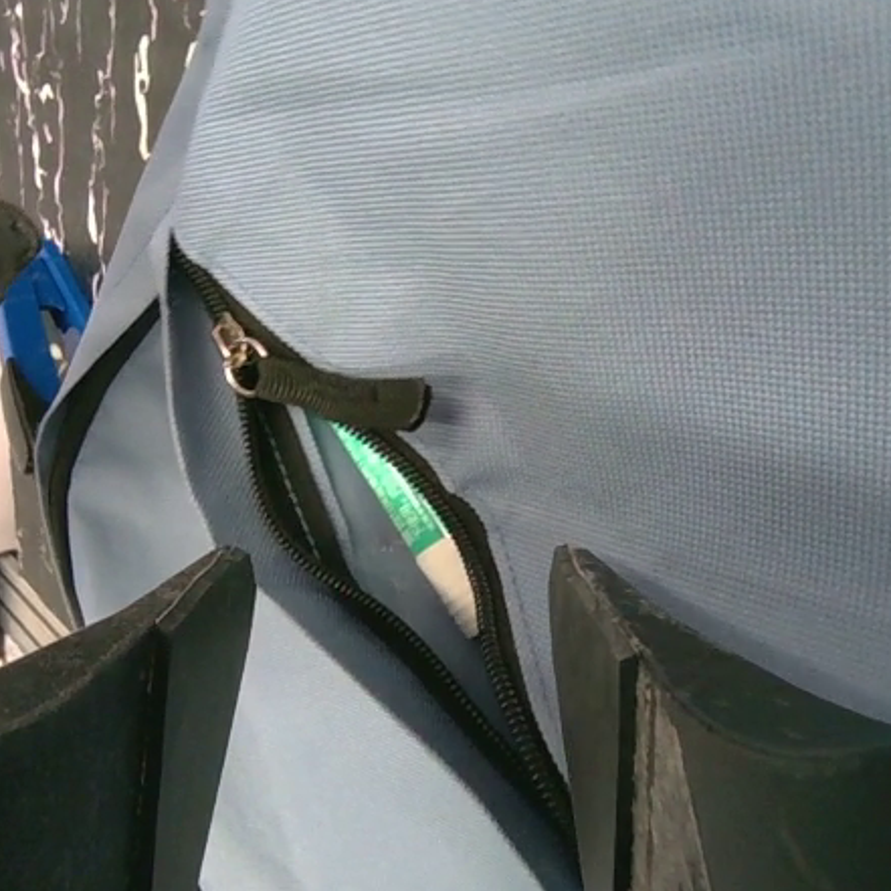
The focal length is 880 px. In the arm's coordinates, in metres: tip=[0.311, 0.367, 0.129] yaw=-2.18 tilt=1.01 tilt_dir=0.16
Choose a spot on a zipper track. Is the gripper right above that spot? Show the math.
Zipper track: at (520, 756)
Spot straight below the gripper: (511, 532)
Error right in the picture: about 0.005 m
Error up in the picture: about -0.044 m
Picture right, in the arm's axes = (cos(yaw), sin(yaw)) = (cos(-2.18), sin(-2.18)) = (-0.572, -0.820)
Picture up, in the arm's axes = (-sin(yaw), cos(yaw)) = (0.820, -0.572)
Move = error right * picture right + error up * picture up = 0.005 * (-0.572, -0.820) + (-0.044) * (0.820, -0.572) = (-0.039, 0.021) m
New position = tip + move = (0.311, 0.367) + (-0.039, 0.021) = (0.272, 0.388) m
Distance to move = sqrt((-0.039)^2 + 0.021^2) = 0.044 m
Lined up (within 0.02 m)? 0.044 >= 0.02, so no
